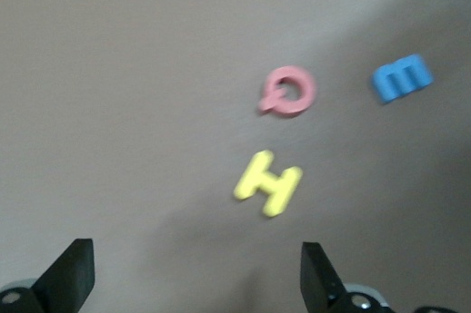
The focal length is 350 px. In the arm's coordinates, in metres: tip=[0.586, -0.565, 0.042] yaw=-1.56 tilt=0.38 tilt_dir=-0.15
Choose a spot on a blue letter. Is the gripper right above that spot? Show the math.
Blue letter: pixel (400, 77)
Spot straight below the gripper: (198, 253)
Gap right in the picture ≈ 0.136 m
Gap up in the picture ≈ 0.110 m
Picture right, in the arm's axes = (cos(yaw), sin(yaw)) = (cos(-1.56), sin(-1.56)) = (0.011, -1.000)
Picture up, in the arm's axes = (-sin(yaw), cos(yaw)) = (1.000, 0.011)
Move = gap right × picture right + gap up × picture up = 0.136 × (0.011, -1.000) + 0.110 × (1.000, 0.011) = (0.111, -0.135) m
Goal = tip + move = (0.586, -0.565) + (0.111, -0.135) = (0.697, -0.700) m
Distance to move = √(0.111² + (-0.135)²) = 0.175 m
Lined up (within 0.02 m)? 0.175 ≥ 0.02, so no
